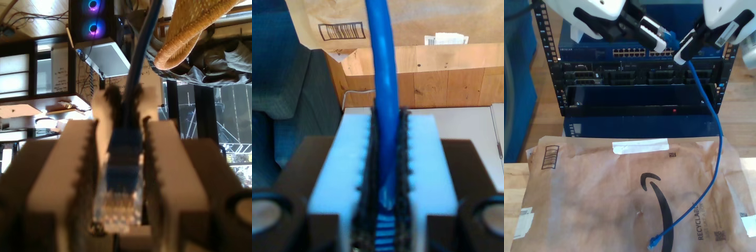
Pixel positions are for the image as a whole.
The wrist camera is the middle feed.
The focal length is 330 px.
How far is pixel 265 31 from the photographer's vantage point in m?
1.294

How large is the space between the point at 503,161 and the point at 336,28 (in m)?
1.557

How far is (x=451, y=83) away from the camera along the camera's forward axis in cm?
195.1

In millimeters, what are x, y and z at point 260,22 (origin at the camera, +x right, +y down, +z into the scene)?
(-462, -409, 1328)

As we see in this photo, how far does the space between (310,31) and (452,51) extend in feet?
1.042

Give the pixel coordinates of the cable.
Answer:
(382,62)

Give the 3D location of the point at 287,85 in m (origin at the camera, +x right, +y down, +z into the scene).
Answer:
(-0.313, -0.141, 1.152)

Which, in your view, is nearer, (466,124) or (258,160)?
(258,160)

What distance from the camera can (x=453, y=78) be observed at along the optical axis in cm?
191.4

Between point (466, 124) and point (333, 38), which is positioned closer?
point (333, 38)

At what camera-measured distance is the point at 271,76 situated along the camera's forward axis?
1.142 metres

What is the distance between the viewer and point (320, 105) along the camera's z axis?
156.7 centimetres

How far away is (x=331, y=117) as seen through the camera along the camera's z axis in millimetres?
1793

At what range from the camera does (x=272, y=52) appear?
1.214m

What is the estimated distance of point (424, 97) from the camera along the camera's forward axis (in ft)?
6.808

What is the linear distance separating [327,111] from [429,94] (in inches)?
27.46

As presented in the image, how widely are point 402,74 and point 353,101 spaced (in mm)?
386

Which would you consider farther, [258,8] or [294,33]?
[294,33]
